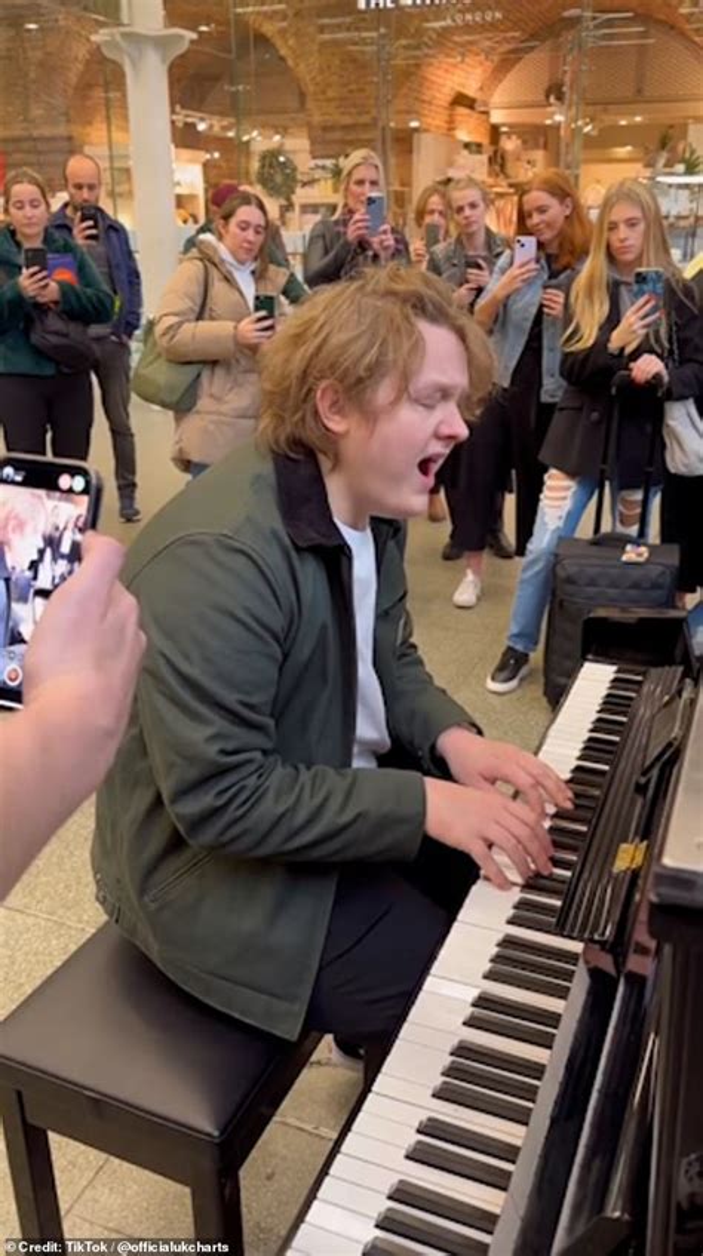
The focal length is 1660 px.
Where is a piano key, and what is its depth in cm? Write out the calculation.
Position in the image: (438, 1114)
Edge pixels: (364, 1102), (521, 1139)
Size in the image = √((521 − 364)² + (1139 − 1102)²) = 161 px
Physical size ≈ 13.6 cm
Distance = focal length × physical size / size in the image = 1660 × 13.6 / 161 = 140.2 cm
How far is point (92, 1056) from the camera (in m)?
1.527
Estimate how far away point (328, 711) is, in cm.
159.7
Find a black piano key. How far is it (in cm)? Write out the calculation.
Position in the image: (442, 1206)
Edge pixels: (390, 1188), (494, 1224)
Size in the image = √((494 − 390)² + (1224 − 1188)²) = 110 px
Physical size ≈ 8.8 cm
Distance = focal length × physical size / size in the image = 1660 × 8.8 / 110 = 132.8 cm
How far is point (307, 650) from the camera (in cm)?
156.2
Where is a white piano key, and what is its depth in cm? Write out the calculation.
Position in the image: (380, 1204)
Edge pixels: (321, 1190), (488, 1238)
Size in the image = √((488 − 321)² + (1238 − 1190)²) = 174 px
Physical size ≈ 14.2 cm
Distance = focal length × physical size / size in the image = 1660 × 14.2 / 174 = 135.5 cm
